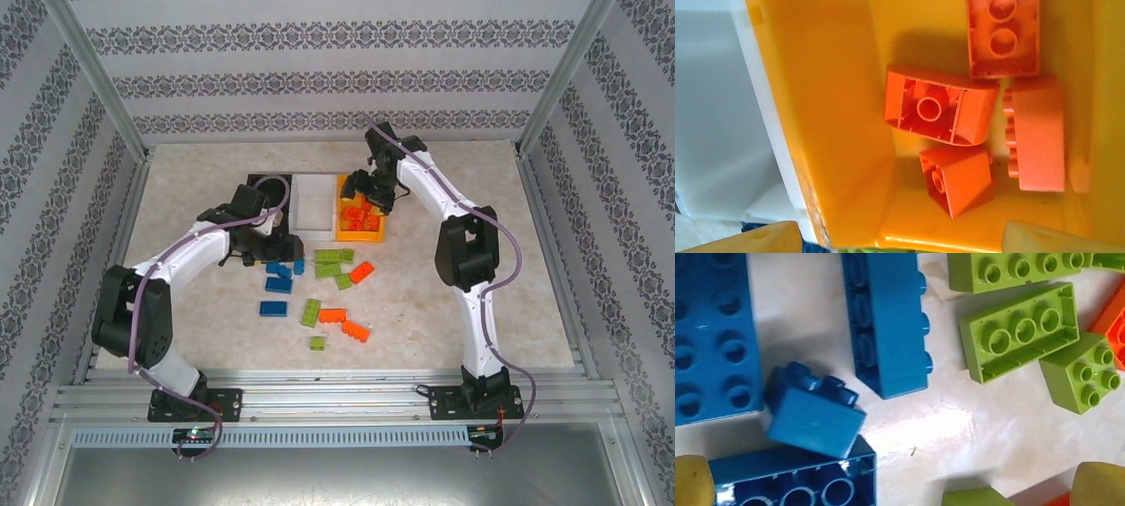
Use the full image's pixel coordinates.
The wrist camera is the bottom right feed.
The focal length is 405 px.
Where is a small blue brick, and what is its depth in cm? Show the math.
Location: (812, 411)
Edges: (765, 394), (861, 426)
Size in pixels = √((861 − 765)² + (426 − 394)²) = 101 px
Real size ≈ 3.6 cm
Distance from the camera = focal length × real size / size in pixels = 405 × 3.6 / 101 = 14.4 cm
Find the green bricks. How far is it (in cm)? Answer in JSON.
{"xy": [1013, 257], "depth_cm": 17.7}
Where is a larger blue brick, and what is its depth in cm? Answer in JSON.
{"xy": [792, 498], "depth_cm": 15.7}
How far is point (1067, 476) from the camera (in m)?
0.24
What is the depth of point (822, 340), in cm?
16.9
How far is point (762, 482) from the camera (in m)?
0.15
